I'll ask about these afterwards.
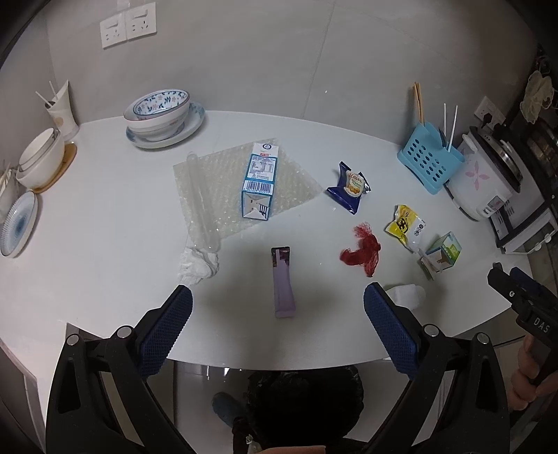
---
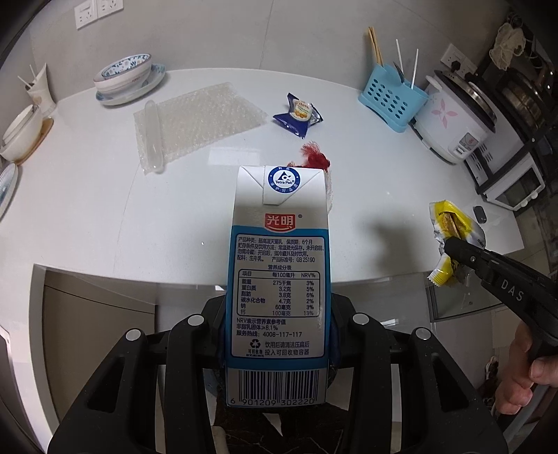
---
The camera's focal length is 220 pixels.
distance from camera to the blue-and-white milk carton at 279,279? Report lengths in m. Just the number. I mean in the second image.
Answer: 0.081
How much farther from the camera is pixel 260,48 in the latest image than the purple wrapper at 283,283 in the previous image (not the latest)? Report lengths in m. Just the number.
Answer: 0.117
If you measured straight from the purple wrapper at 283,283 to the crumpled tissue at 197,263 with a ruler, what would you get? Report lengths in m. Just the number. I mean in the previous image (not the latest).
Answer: 0.124
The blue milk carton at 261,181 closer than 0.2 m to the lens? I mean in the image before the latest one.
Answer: no
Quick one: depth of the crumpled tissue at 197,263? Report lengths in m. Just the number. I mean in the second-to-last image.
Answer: 0.287
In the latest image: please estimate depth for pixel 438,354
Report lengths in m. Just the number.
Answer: 0.048
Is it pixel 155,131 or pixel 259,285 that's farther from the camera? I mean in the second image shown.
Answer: pixel 155,131
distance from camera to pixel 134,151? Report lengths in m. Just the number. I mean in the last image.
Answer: 0.293
